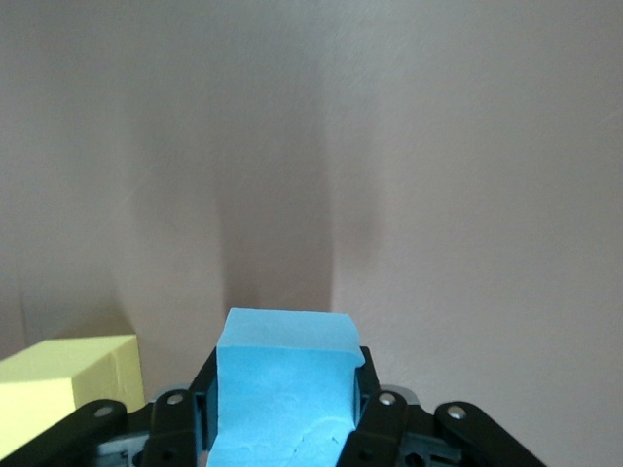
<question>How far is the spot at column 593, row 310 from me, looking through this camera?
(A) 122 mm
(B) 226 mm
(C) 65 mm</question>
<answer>B</answer>
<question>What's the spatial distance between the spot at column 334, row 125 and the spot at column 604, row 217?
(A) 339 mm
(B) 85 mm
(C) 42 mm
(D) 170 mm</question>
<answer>D</answer>
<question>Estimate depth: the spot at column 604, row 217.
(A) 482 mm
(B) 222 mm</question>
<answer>B</answer>
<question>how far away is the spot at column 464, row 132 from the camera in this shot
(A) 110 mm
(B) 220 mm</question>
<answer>B</answer>
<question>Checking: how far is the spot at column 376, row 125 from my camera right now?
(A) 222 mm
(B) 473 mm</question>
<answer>A</answer>
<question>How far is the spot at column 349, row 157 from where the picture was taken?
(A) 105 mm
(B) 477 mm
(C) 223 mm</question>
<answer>C</answer>
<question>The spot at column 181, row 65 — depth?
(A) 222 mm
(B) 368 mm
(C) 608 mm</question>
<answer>A</answer>
